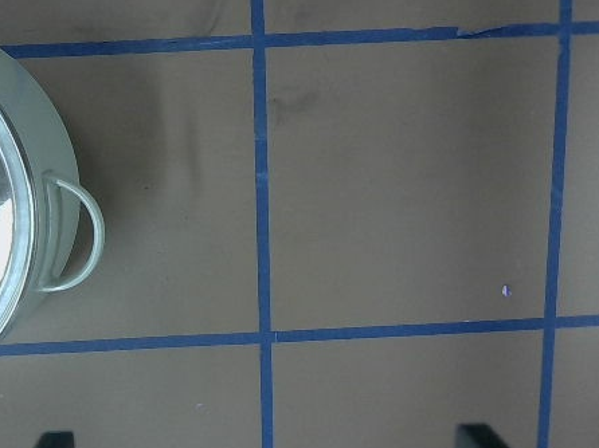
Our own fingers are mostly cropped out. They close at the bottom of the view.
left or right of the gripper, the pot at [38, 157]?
left
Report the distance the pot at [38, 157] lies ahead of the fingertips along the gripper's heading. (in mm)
224 millimetres
